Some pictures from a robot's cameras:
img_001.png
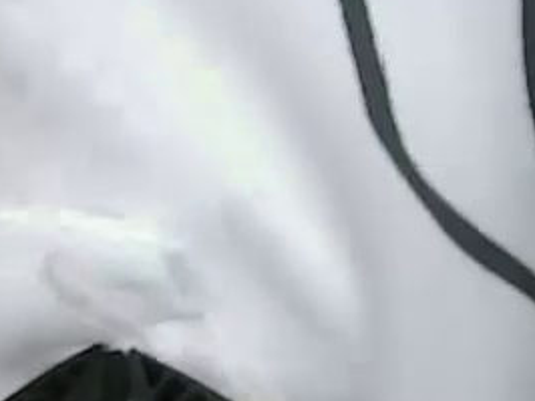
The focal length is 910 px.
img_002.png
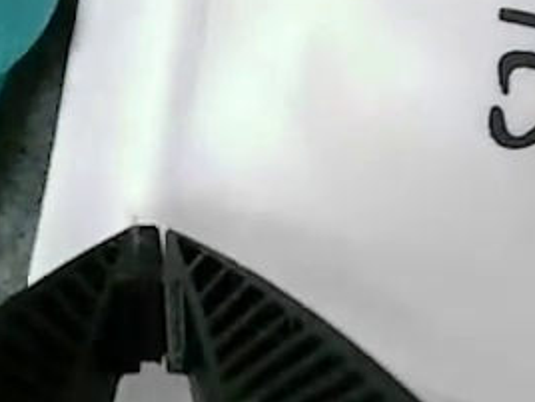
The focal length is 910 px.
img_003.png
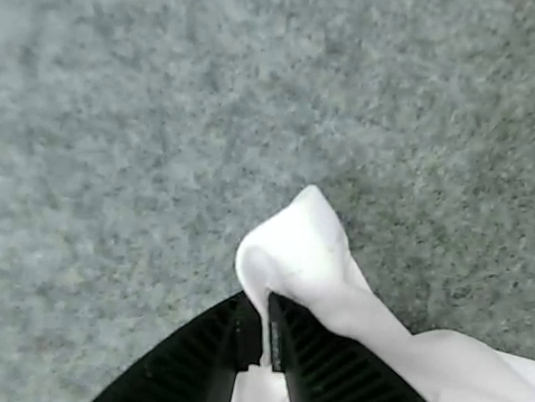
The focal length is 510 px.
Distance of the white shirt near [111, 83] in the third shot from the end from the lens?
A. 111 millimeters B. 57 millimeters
A.
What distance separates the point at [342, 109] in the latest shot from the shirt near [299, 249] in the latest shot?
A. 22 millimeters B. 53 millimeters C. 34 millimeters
C.
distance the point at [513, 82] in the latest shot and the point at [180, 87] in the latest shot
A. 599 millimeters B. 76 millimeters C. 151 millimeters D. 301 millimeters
B.
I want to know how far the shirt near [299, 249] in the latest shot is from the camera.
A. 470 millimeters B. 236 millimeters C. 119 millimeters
C.
